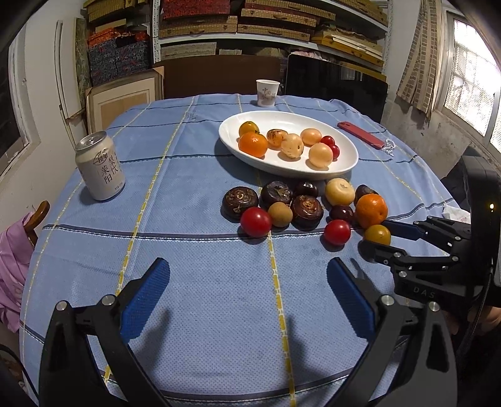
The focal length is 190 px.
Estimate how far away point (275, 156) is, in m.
0.31
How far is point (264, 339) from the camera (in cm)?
13.3
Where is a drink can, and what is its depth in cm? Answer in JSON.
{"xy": [96, 160], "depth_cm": 18.8}
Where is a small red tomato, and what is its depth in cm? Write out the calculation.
Location: (254, 221)
Endpoints: (243, 212), (268, 232)
Span in the image = sqrt((268 - 243)**2 + (232 - 212)**2) = 32 px
Physical span ~ 3.2 cm
Distance = focal length * physical span / span in the image = 190 * 3.2 / 32 = 19.0 cm
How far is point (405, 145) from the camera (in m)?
0.42
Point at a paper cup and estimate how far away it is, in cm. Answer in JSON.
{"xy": [266, 88], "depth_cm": 48.7}
